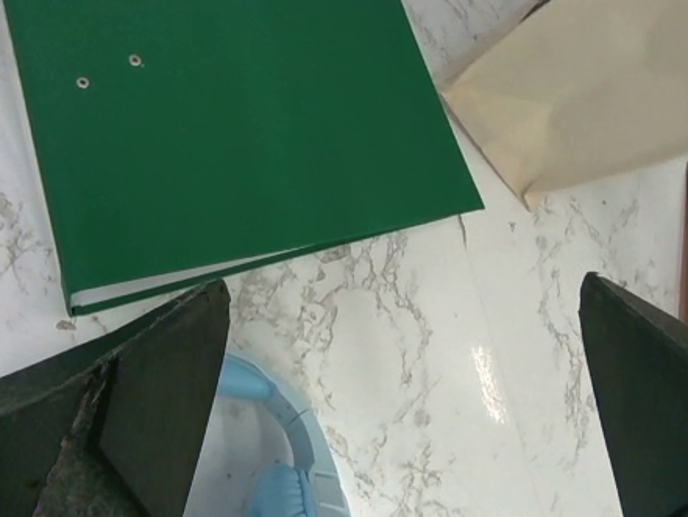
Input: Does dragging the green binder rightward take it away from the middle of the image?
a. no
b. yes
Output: a. no
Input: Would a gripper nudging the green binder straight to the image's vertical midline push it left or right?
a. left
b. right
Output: b. right
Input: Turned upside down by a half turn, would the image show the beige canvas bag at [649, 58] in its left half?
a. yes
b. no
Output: a. yes
